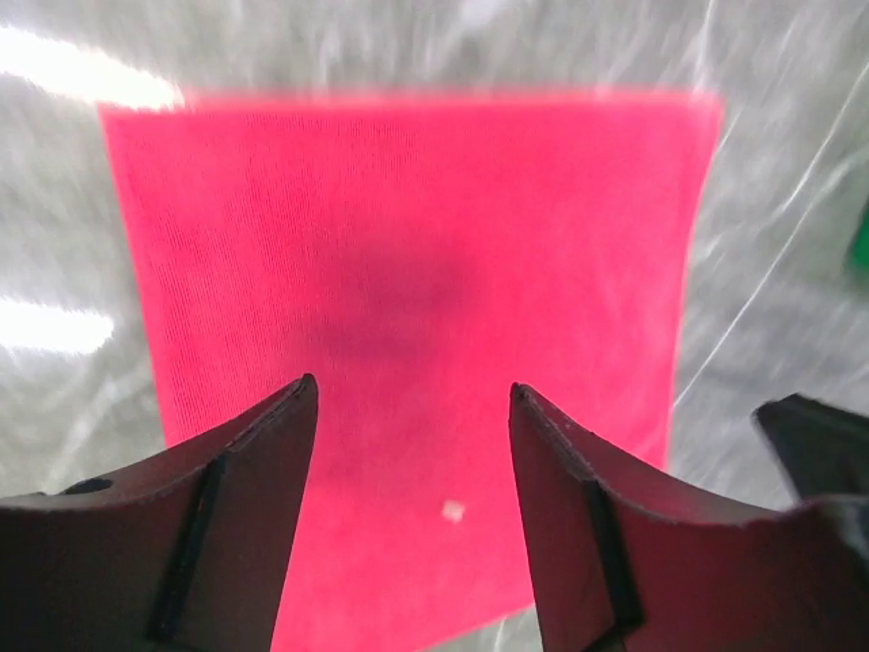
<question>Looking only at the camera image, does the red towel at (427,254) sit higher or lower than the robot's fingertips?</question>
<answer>In the camera image, the red towel at (427,254) appears higher than the robot's fingertips.</answer>
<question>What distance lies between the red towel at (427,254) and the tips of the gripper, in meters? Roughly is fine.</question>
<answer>Close to 0.11m.</answer>
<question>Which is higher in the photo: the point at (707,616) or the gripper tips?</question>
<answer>In the photo, the gripper tips appear higher than the point at (707,616).</answer>
